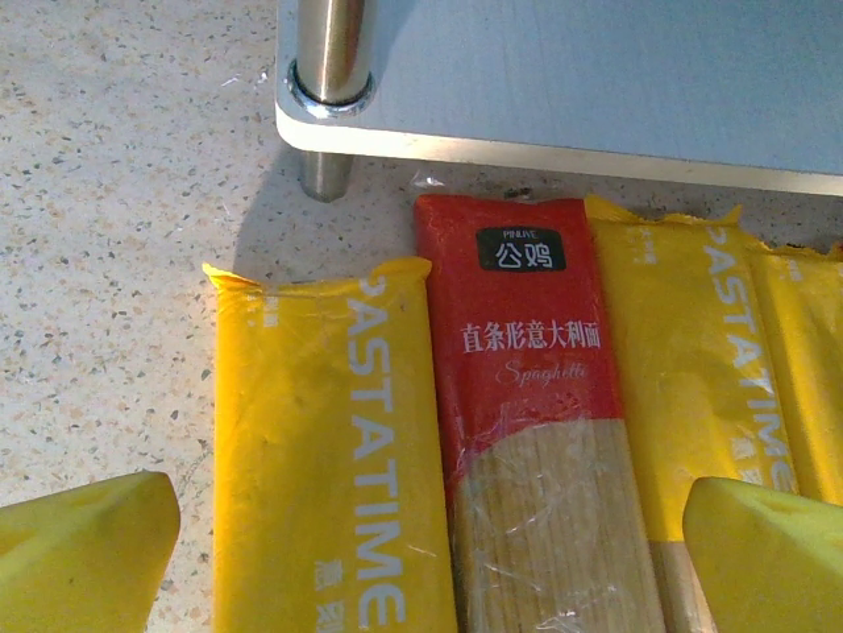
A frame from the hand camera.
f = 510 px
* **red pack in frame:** Yes.
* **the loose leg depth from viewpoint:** No loose leg in view.
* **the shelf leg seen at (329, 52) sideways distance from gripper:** Left 32 millimeters.
